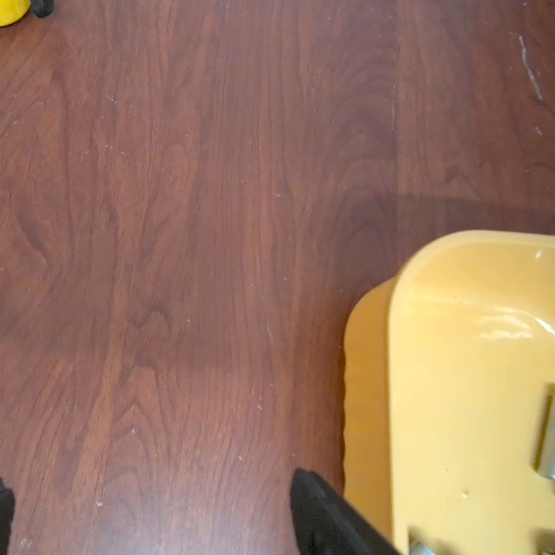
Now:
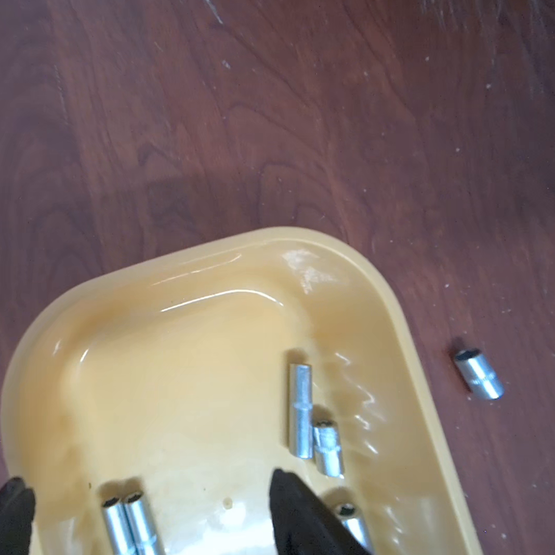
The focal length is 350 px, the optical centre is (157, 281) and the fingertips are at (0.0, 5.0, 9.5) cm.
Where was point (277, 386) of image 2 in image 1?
[534, 409]
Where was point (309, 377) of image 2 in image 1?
out of view
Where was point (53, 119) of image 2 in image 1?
[382, 122]
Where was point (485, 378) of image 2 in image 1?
out of view
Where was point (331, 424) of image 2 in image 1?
out of view
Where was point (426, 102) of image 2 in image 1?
out of view
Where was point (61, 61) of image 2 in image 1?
[399, 83]
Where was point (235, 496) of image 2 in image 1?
[473, 489]
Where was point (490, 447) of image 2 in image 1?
out of view
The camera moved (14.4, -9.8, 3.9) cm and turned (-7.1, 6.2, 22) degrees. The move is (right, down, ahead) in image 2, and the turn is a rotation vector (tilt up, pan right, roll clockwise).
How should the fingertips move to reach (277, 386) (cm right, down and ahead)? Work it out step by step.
Match in image 1: (534, 409)
Lens distortion: small
Corrected for the turn = (534, 409) rotated by (7.1, -6.2, -22) degrees = (467, 227)
Parallax in x = 467 − 277 = 190 px
Pixels from centre = 467 − 157 = 310 px
Depth = (focal length × move right − pixels from centre × move ahead) ÷ parallax = (350 × 14.4 − 310 × 3.9) ÷ 190 = (5040 − 1209) ÷ 190 = 3831 ÷ 190 = 20.2 cm
Right of the camera ≈ 6.9 cm
Down from the camera ≈ 5.7 cm
Offset = (right, down, depth) − fingertips = (6.9, 5.7, 20.2) − (0.0, 5.0, 9.5) = (6.9, 0.7, 10.7) cm
Between the fingers? no
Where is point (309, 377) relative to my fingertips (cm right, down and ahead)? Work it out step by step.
Match in image 1: out of view, so can't triangulate
Estimated depth ≈ 19.5 cm
Right of the camera ≈ 8.5 cm
Down from the camera ≈ 5.0 cm
Offset = (right, down, depth) − fingertips = (8.5, 5.0, 19.5) − (0.0, 5.0, 9.5) = (8.5, 0.0, 10.0) cm
Between the fingers? no
